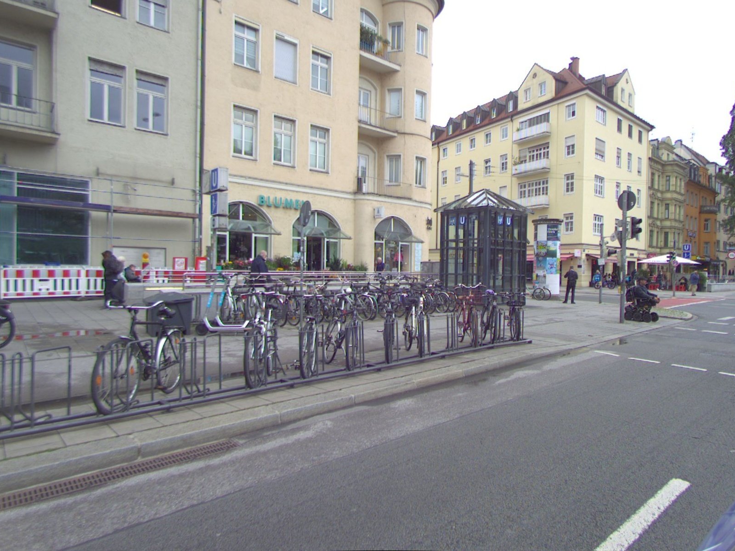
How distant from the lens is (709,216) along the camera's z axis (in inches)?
2516

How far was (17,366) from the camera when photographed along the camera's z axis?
6.51 m

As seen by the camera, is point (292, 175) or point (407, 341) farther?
point (292, 175)

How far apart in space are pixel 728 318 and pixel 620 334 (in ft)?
23.4

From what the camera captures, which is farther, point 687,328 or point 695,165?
point 695,165

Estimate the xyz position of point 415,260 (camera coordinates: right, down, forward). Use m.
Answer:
(2.82, -0.89, 26.66)

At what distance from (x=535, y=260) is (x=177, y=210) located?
685 inches

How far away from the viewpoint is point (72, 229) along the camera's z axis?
54.2 ft

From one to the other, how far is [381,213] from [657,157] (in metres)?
44.2

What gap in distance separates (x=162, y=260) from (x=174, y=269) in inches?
162

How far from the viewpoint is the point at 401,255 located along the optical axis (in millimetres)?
26819

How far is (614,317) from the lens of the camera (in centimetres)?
1409

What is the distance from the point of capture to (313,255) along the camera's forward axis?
24.6 metres

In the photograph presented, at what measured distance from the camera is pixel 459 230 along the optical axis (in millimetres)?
16218

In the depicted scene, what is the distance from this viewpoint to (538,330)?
425 inches

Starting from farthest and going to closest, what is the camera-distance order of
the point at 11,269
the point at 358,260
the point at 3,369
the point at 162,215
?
the point at 358,260 > the point at 162,215 > the point at 11,269 > the point at 3,369

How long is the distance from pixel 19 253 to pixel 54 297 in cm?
175

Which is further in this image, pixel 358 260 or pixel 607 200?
pixel 607 200

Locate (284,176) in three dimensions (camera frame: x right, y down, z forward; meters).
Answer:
(-3.95, -4.57, 21.96)

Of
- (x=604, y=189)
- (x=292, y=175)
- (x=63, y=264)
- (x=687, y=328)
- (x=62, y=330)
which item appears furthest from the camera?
(x=604, y=189)

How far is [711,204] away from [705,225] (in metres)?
3.10

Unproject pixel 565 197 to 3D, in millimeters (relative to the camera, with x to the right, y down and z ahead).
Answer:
(19049, -7209, 42986)

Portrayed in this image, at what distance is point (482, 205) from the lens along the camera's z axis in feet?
50.4
